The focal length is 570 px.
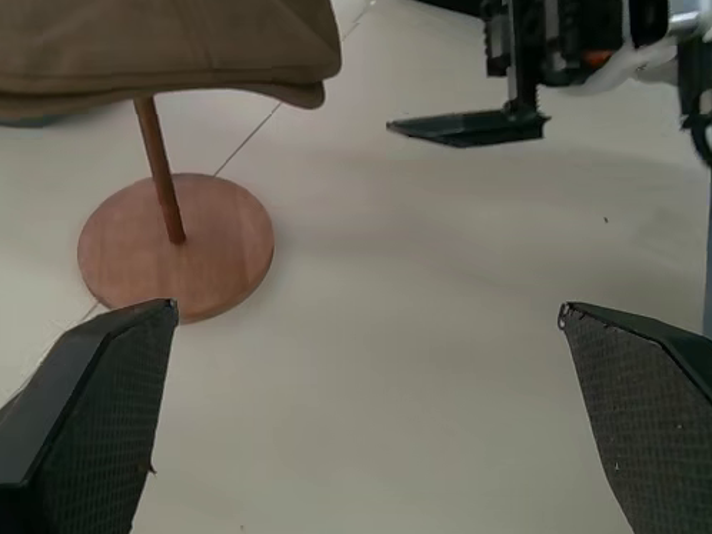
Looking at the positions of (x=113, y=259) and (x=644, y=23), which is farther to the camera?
(x=113, y=259)

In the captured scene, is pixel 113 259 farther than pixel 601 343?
Yes

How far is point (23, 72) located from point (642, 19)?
0.259m

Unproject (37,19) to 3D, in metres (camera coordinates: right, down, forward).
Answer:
(-0.120, -0.094, 0.205)

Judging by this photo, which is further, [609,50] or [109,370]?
[609,50]

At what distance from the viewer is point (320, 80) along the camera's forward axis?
245 millimetres

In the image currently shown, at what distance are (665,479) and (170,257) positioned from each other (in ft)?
1.167

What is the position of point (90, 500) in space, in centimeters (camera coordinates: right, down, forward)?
(-3.2, 2.8, 6.5)

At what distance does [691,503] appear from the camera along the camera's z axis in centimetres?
7.0

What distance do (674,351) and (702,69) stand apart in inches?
9.03

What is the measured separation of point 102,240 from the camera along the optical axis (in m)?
0.388

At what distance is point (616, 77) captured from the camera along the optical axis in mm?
279

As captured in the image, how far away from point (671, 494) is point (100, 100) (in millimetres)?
220

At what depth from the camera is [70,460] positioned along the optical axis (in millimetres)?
60

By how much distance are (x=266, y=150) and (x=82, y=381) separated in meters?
0.440

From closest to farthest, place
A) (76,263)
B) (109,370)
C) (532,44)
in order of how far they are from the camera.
(109,370) → (532,44) → (76,263)

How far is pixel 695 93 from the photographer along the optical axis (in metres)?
0.257

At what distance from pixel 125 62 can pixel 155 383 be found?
0.535ft

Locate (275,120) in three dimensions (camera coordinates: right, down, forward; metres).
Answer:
(-0.074, -0.134, 0.513)

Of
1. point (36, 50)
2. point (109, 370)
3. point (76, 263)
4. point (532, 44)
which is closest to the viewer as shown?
point (109, 370)

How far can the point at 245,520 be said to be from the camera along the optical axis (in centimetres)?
28.6

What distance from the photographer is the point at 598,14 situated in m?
0.257

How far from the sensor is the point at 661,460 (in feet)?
0.251
